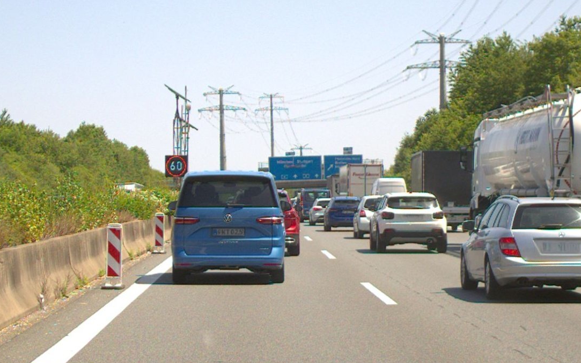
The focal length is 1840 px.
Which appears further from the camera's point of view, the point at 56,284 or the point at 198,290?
the point at 198,290

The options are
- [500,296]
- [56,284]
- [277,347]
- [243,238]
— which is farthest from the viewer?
[243,238]

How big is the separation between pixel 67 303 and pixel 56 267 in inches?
31.9

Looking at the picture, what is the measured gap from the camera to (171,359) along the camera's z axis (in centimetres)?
1643

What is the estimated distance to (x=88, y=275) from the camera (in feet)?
94.6

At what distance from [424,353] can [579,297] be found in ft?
30.5

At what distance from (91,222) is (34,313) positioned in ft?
32.3

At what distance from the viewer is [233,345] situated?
1813 centimetres

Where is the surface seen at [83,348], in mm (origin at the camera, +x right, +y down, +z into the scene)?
(-1977, 1595, 17552)

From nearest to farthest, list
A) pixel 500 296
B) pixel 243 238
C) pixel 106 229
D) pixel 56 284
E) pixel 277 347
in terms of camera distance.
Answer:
1. pixel 277 347
2. pixel 56 284
3. pixel 500 296
4. pixel 243 238
5. pixel 106 229

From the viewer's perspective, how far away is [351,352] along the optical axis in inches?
686

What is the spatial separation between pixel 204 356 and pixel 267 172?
13031 mm

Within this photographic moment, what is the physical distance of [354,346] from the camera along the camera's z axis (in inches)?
713

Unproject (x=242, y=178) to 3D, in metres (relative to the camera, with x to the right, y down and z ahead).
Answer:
(-0.78, -0.04, 30.00)

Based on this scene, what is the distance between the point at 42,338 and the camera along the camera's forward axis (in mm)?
18860

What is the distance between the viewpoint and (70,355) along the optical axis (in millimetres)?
16847

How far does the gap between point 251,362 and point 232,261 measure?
44.5 feet

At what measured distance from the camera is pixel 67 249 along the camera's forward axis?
26.6 m

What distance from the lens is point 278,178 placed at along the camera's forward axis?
3002cm

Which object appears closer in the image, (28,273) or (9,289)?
(9,289)

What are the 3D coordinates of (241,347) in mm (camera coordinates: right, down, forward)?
(-475, 1608, 17837)

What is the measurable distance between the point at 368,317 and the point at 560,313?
254 cm

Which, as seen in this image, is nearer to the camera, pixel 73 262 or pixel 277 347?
pixel 277 347
